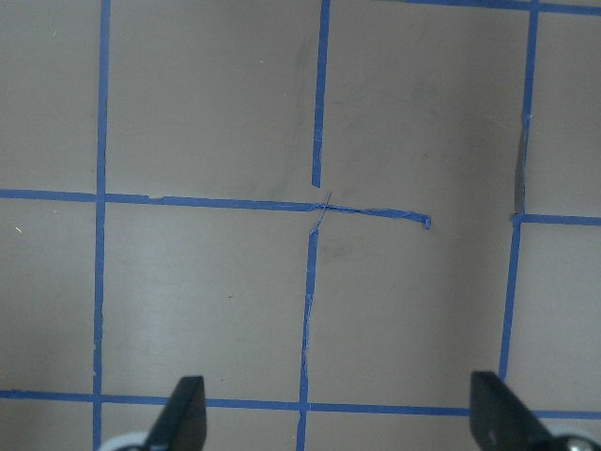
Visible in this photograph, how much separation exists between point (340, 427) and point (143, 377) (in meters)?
0.240

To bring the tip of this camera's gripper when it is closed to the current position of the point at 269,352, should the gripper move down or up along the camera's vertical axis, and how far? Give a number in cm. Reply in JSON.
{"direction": "down", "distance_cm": 8.9}

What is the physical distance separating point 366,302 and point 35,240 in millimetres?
386

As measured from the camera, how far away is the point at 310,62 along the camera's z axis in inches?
19.08

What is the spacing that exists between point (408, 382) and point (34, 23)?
0.586 m

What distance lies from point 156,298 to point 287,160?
0.719 ft

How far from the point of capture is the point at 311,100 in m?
0.488

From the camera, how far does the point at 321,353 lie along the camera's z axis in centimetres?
51.2

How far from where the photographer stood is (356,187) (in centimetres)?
49.7

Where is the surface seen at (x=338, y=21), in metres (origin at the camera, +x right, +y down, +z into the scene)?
(0.041, -0.228, 0.482)

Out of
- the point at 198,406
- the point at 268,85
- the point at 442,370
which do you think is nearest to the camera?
the point at 198,406

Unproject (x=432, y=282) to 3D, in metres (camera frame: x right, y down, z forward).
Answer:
(0.152, 0.064, 0.508)

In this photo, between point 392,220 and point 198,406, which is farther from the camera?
point 392,220

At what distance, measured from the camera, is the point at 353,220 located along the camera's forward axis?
19.69 inches

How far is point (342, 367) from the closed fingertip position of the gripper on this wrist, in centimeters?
37.1

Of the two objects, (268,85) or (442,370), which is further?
(442,370)

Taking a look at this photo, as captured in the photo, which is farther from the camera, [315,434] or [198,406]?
[315,434]

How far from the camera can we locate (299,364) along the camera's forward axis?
512 mm

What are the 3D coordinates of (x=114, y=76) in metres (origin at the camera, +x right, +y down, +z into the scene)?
(-0.207, -0.167, 0.481)

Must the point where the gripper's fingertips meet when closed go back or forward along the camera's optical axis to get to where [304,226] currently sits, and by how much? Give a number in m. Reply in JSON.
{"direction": "forward", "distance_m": 0.339}

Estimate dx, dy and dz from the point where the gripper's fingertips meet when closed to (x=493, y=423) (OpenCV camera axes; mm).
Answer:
(44, 0, -33)

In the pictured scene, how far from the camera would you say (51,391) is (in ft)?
1.668

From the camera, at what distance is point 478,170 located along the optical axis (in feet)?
1.635

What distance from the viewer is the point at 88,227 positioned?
0.494 metres

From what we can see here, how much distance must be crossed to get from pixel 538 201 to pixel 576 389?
23.4cm

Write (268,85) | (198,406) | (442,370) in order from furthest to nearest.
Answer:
(442,370), (268,85), (198,406)

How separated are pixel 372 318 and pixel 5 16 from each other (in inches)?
20.88
